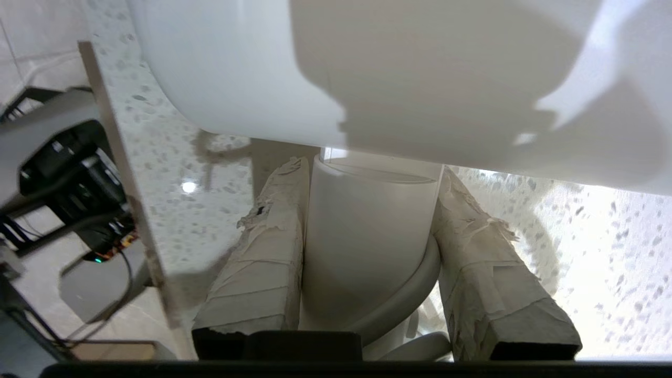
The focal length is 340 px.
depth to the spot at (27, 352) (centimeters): 36.5
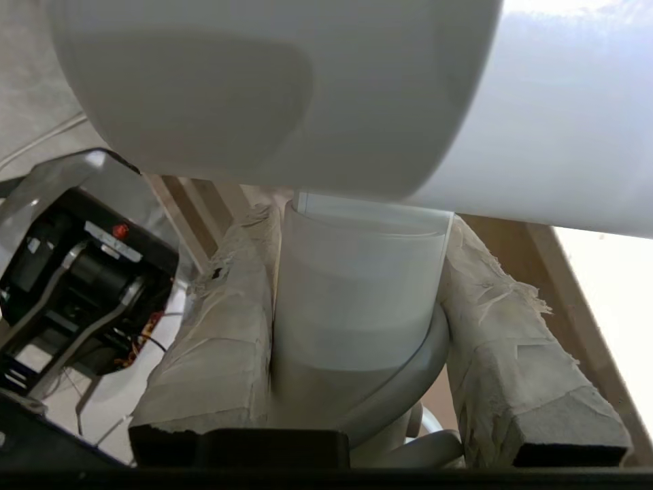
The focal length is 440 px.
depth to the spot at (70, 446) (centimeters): 39.9
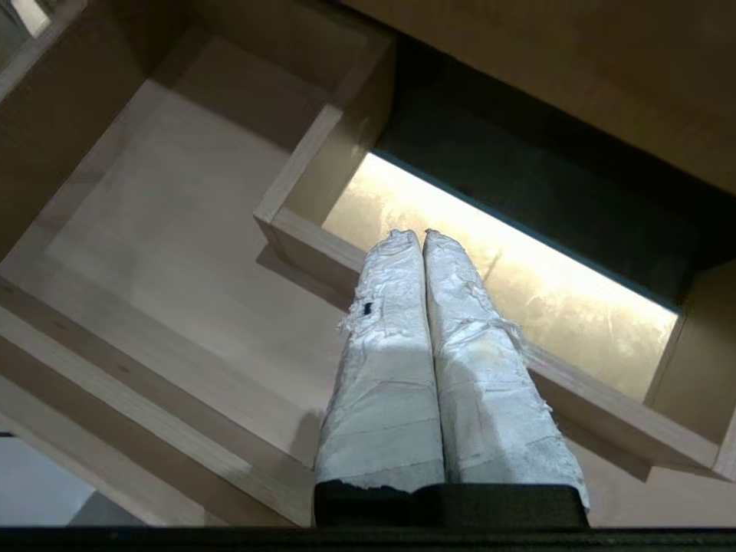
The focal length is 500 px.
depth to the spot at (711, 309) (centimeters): 47.2
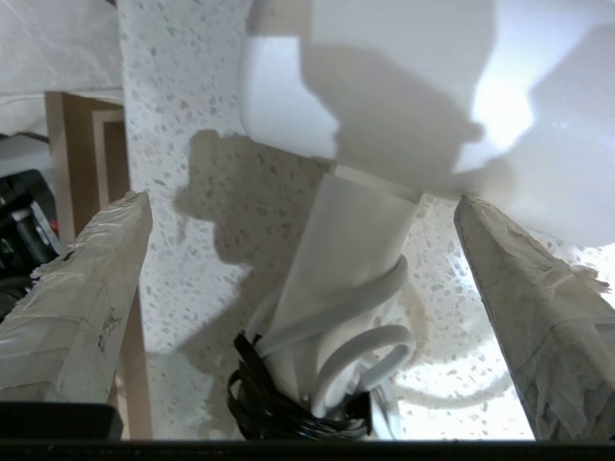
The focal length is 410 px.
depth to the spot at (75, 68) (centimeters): 103.0
